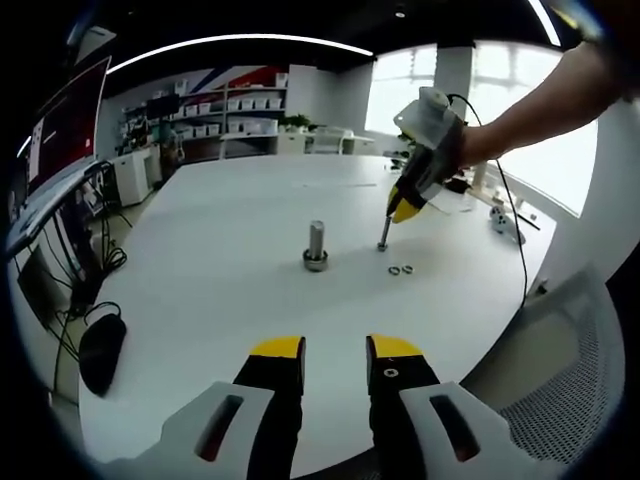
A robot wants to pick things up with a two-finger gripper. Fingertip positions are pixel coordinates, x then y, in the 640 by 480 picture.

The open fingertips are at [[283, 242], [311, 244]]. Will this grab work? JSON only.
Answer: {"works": false, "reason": "finger_hits_object"}

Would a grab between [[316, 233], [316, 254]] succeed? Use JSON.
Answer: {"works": true}

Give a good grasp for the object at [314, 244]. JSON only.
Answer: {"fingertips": [[301, 243], [330, 246]]}

